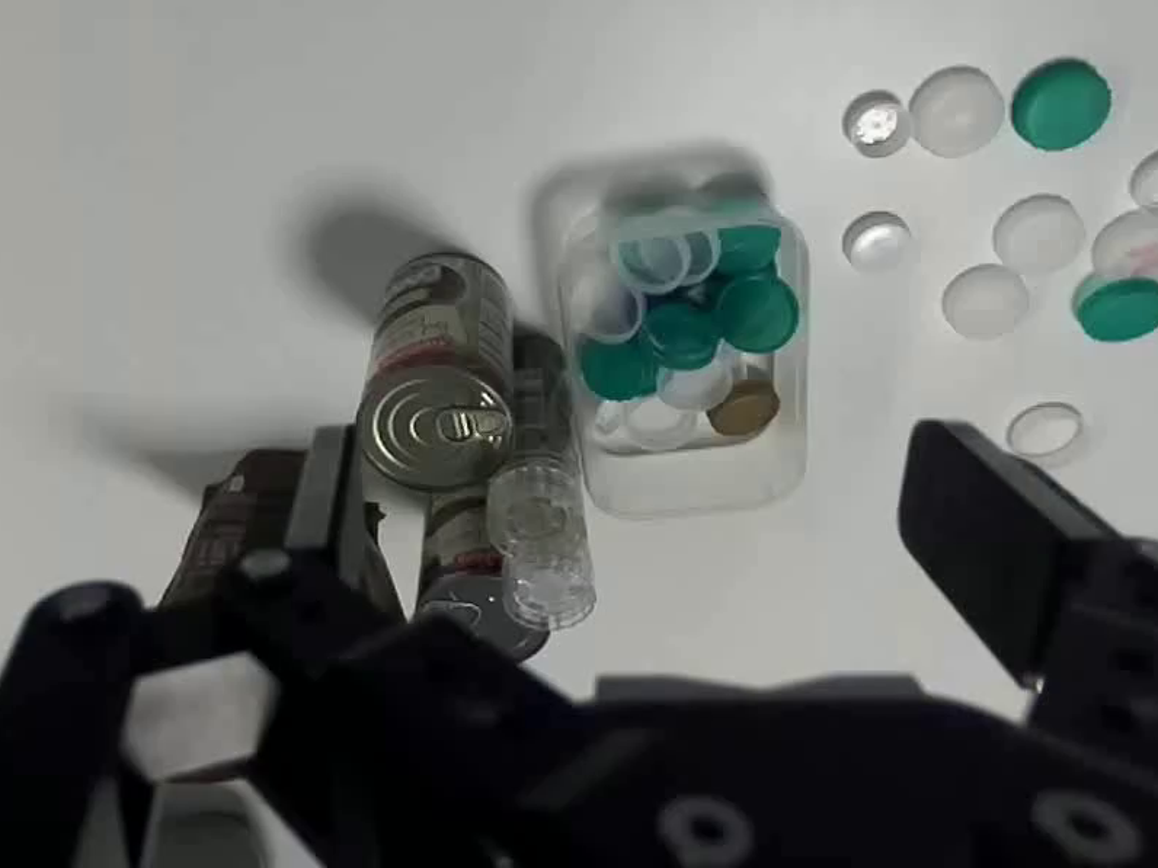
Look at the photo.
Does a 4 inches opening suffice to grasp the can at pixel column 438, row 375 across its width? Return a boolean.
True
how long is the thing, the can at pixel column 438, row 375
5.0 inches.
